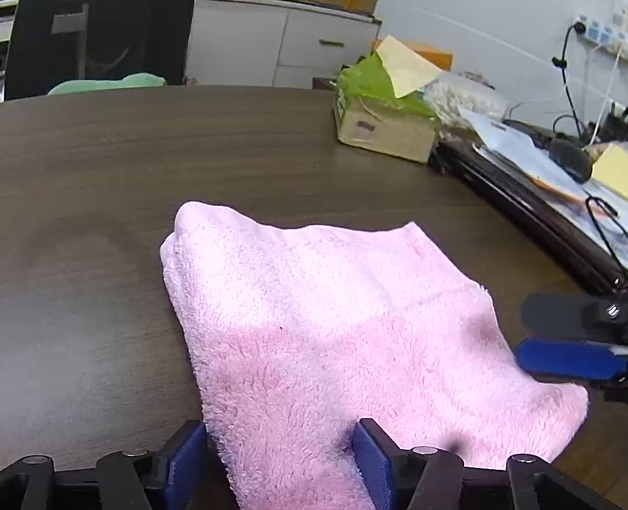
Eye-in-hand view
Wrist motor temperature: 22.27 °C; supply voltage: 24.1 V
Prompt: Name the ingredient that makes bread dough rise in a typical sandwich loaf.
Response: Yeast

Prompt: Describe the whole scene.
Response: A pink towel is spread on a dark wood-grain table, with black and blue gripper parts at the bottom and right edges of the view. Behind it are a green and cardboard box with a tissue sticking out, and a clutter of papers and cables on the right. White cabinets, a dark chair back and a pale wall are in the background.

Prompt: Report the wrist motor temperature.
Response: The wrist motor temperature is 22.27 °C.

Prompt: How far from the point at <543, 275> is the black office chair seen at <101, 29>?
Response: 98.0 centimetres

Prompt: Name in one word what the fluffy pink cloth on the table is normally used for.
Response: Drying

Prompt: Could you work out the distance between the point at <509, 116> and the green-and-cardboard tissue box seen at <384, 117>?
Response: 99.5 centimetres

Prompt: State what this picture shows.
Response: A fluffy pink towel lies on a dark wooden table, with black and blue gripper fingers close to it.

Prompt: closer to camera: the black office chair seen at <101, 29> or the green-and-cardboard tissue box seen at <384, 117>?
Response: the green-and-cardboard tissue box

